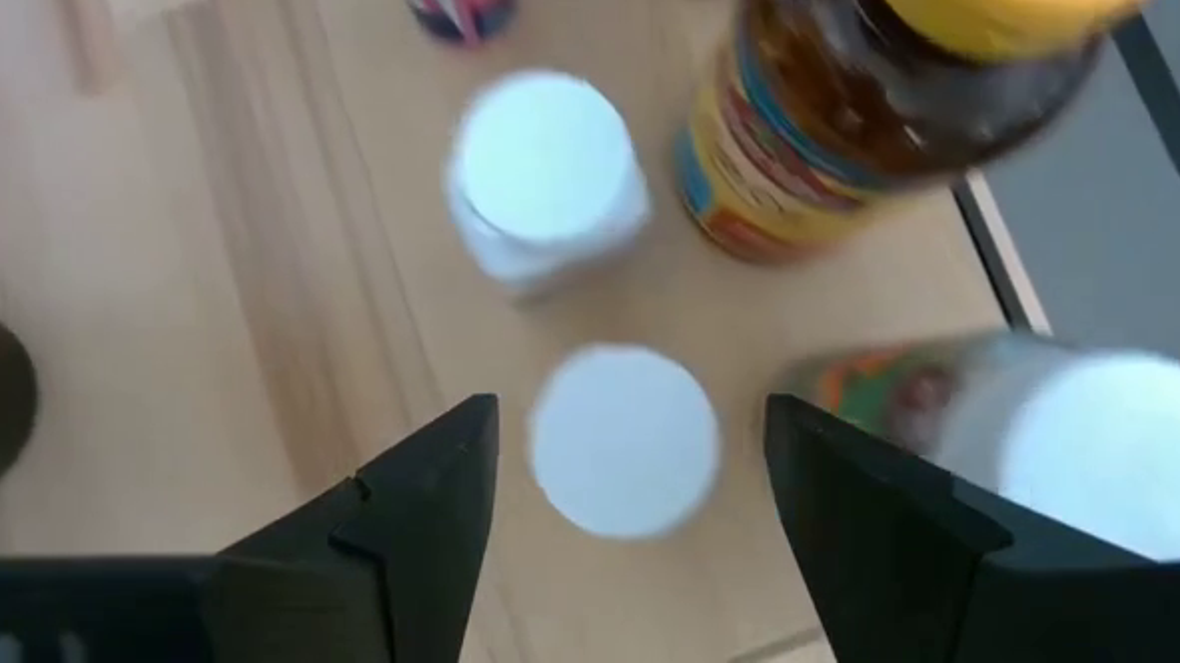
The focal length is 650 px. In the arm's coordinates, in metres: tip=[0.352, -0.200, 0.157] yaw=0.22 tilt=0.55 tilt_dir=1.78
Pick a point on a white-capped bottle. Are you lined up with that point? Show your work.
White-capped bottle: pixel (621, 440)
Spot straight below the gripper: (620, 420)
Offset right in the image ≈ 0.000 m
Offset up in the image ≈ -0.004 m
Image right, in the arm's axes = (cos(yaw), sin(yaw)) = (cos(0.22), sin(0.22)) = (0.976, 0.218)
Image up, in the arm's axes = (-sin(yaw), cos(yaw)) = (-0.218, 0.976)
Move = offset right × image right + offset up × image up = 0.000 × (0.976, 0.218) + (-0.004) × (-0.218, 0.976) = (0.001, -0.004) m
Target = tip + move = (0.352, -0.200) + (0.001, -0.004) = (0.353, -0.204) m
Distance to move = √(0.001² + (-0.004)²) = 0.004 m
Lined up (within 0.02 m)? 0.004 < 0.02, so yes
